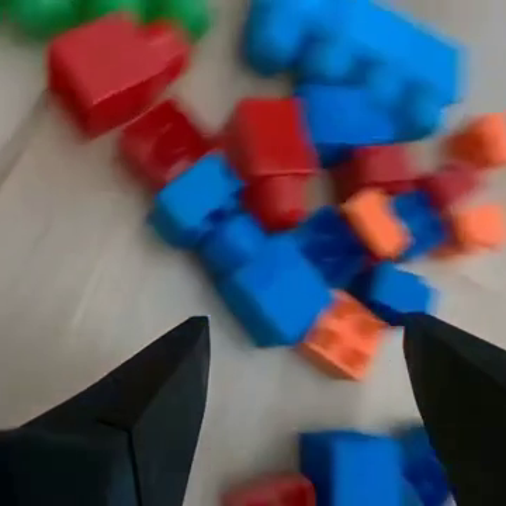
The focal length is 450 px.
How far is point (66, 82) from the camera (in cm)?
18.9
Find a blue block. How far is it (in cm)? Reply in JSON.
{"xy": [276, 293], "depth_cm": 19.2}
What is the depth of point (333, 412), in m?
0.224
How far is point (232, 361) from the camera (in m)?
0.211
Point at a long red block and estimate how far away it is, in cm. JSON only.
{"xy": [270, 148], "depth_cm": 21.0}
